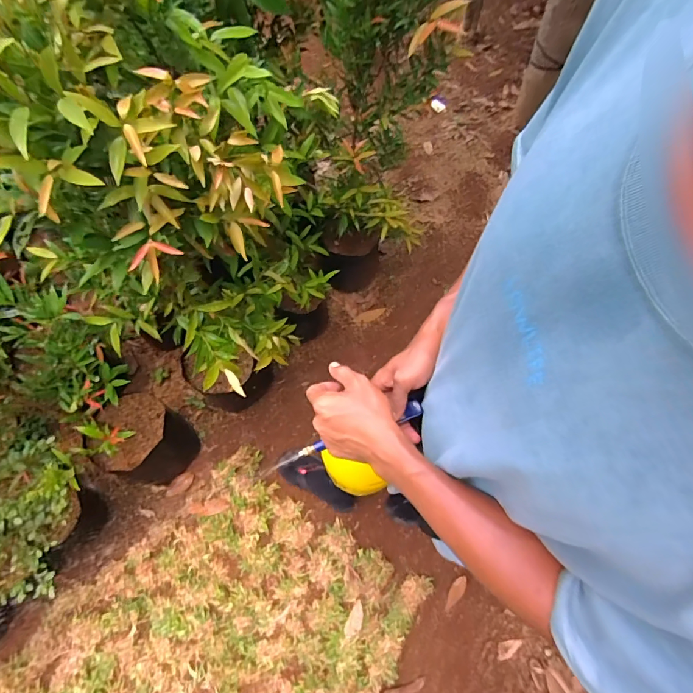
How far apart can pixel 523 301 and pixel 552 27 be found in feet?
6.20

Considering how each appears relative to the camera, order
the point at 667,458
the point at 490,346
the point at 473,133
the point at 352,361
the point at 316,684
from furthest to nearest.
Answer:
the point at 473,133, the point at 352,361, the point at 316,684, the point at 490,346, the point at 667,458

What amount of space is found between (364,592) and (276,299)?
85.1 centimetres

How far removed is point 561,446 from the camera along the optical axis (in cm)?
22.1

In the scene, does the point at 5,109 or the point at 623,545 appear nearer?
the point at 623,545

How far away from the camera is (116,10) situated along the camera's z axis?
53.0 cm

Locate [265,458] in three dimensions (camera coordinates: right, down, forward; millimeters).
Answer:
(-261, 359, 1310)

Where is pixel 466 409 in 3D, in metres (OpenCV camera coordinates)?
(0.109, 0.058, 0.373)

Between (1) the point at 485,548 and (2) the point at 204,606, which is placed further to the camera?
(2) the point at 204,606

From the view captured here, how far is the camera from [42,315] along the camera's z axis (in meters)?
0.78

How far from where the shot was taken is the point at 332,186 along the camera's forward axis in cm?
122.6

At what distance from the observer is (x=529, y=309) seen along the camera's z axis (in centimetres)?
25.5

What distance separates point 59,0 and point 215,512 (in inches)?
46.21

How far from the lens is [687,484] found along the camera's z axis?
16.5cm

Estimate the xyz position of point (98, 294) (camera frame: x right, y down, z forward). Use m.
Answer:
(-0.459, -0.097, 0.756)

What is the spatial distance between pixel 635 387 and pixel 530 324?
0.08 meters

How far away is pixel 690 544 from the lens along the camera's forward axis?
0.552 feet

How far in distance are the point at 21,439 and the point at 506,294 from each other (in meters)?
1.08

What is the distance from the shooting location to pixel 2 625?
3.676 feet

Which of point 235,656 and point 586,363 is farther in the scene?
point 235,656

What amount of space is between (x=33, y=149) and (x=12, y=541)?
74.9 centimetres

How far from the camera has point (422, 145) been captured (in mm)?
2019

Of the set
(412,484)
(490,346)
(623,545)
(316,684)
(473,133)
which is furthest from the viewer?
(473,133)
